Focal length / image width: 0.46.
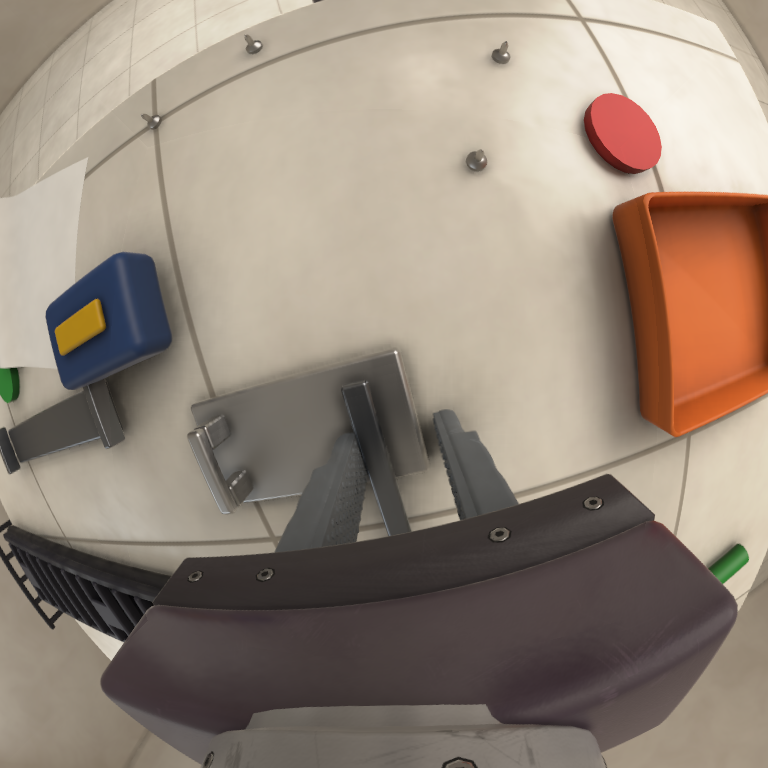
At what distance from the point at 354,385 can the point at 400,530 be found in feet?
0.283

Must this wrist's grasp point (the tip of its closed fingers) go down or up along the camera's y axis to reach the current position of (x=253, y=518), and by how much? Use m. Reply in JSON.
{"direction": "down", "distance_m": 0.060}

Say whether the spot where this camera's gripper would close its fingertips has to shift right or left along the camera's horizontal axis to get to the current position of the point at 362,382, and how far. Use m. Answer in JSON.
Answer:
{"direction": "left", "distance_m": 0.018}

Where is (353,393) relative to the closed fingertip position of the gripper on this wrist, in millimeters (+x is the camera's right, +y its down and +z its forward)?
(-23, -27, -16)

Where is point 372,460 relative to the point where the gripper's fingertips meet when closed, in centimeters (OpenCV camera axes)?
(-1.4, 0.8, -0.8)

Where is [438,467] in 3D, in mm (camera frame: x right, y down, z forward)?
(31, 48, 194)

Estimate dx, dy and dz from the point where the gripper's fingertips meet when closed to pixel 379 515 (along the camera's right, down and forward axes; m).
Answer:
(-0.011, 0.050, 0.021)

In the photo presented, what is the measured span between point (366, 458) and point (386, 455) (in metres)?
0.010

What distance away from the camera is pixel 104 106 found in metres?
0.792

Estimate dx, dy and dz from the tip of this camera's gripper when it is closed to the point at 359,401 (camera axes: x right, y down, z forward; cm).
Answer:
(-2.0, -2.3, -1.5)

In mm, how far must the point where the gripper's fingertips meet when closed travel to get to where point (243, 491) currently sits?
94

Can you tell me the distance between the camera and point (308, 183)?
0.530 ft

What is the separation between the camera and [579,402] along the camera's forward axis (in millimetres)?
179

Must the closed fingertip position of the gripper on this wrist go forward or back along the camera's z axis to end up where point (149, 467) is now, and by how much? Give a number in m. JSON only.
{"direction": "forward", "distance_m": 0.029}

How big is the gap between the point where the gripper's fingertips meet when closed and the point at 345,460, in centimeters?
4.3

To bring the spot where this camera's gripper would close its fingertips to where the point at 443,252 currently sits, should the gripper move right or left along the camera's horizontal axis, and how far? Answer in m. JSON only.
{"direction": "right", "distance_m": 0.022}

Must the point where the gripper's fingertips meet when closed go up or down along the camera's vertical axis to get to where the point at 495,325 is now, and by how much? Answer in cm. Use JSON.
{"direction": "up", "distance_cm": 6.1}

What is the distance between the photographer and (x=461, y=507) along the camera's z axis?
0.318 ft

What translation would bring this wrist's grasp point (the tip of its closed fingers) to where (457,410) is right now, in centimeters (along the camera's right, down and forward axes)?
(3.1, -1.7, 0.2)

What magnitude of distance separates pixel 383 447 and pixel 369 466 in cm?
1.3
